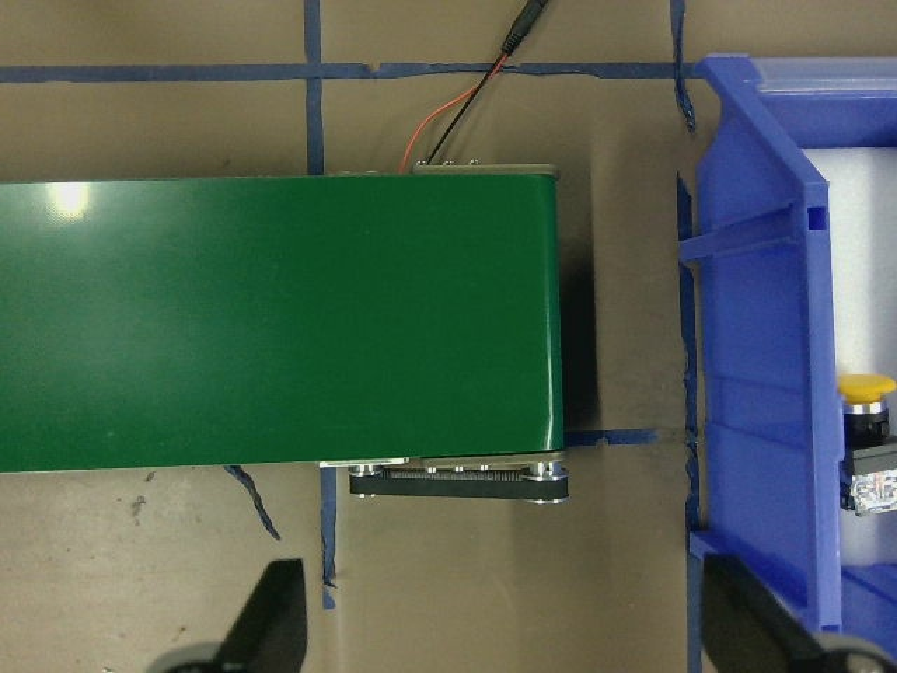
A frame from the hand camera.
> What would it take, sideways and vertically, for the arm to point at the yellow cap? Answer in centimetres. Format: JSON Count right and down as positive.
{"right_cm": 22.5, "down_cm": -0.3}
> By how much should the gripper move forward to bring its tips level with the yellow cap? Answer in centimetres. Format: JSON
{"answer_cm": 21.8}
